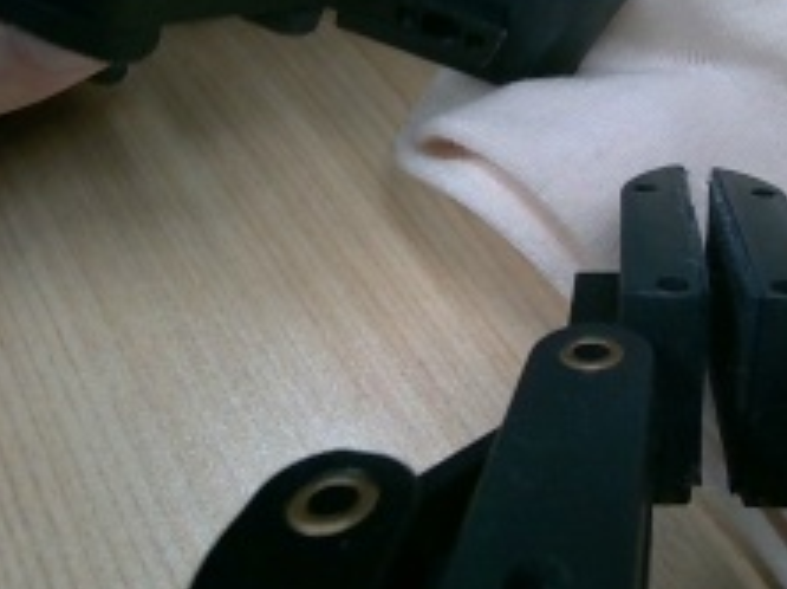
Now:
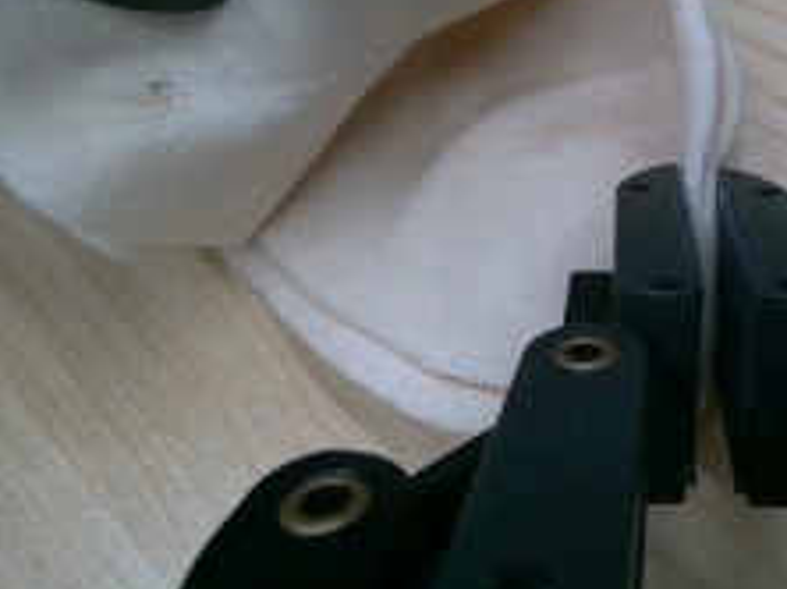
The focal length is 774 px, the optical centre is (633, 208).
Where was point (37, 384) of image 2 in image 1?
hidden
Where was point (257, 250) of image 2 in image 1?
hidden
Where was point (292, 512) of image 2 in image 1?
on the gripper
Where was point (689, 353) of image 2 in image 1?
on the gripper
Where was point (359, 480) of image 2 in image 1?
on the gripper
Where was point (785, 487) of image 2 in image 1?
on the gripper
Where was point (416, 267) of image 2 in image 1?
out of view
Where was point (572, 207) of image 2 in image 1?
out of view
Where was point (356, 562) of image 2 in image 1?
on the gripper
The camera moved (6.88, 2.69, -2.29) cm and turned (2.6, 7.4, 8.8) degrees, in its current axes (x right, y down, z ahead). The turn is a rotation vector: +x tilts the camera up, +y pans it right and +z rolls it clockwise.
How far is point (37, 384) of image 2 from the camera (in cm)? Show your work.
Match in image 1: hidden, so can't triangulate
Estimated depth ~ 11.7 cm
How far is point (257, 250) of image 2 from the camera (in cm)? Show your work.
Match in image 1: hidden, so can't triangulate
Estimated depth ~ 11.0 cm
